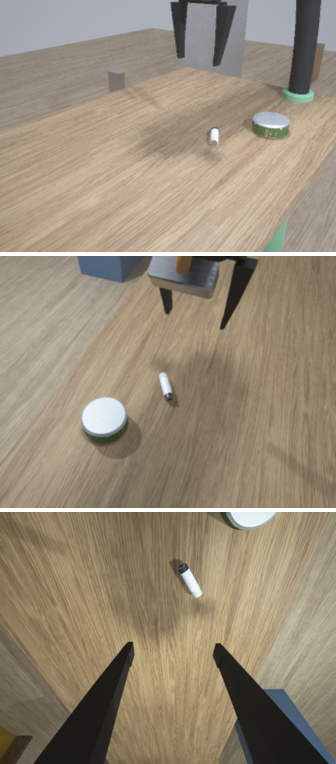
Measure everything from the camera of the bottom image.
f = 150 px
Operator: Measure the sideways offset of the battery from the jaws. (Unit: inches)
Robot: right by 1.4
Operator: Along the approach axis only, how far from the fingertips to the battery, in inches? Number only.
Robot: 6.4
